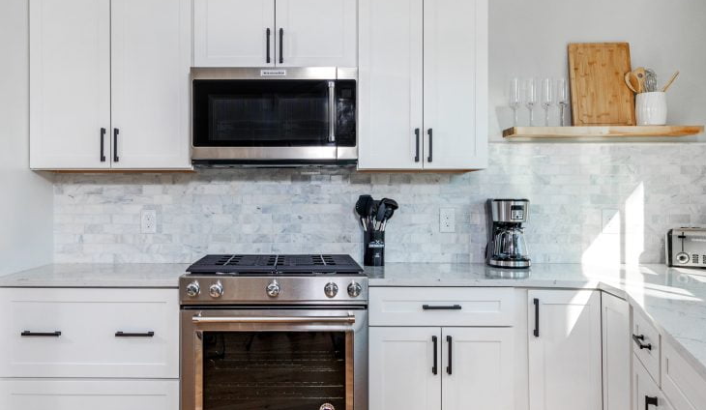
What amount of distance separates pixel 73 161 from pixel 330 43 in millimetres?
1304

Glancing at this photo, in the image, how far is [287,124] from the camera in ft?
8.45

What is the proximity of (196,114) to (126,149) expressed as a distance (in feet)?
1.31

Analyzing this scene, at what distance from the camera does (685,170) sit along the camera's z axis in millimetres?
3045

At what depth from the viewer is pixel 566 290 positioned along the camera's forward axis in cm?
244

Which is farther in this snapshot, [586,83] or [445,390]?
[586,83]

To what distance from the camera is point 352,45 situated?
8.99 feet

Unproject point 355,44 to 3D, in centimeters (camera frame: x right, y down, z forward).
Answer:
(0, -73, 274)

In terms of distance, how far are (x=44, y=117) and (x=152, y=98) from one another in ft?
1.66

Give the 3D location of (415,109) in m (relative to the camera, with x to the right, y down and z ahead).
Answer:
(0.28, -0.43, 2.76)

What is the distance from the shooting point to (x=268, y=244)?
298 cm

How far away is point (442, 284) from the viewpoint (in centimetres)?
242

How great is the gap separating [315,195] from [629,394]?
1.63 m

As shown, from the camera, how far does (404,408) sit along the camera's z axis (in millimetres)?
2404

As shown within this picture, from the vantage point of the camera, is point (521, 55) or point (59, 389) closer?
point (59, 389)

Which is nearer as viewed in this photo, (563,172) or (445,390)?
(445,390)

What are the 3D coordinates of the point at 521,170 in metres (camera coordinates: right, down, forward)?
(0.84, -0.17, 3.06)

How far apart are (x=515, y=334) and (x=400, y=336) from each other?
18.6 inches

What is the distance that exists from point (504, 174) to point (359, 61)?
946mm

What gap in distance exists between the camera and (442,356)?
241cm

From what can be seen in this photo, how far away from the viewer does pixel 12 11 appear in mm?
2470
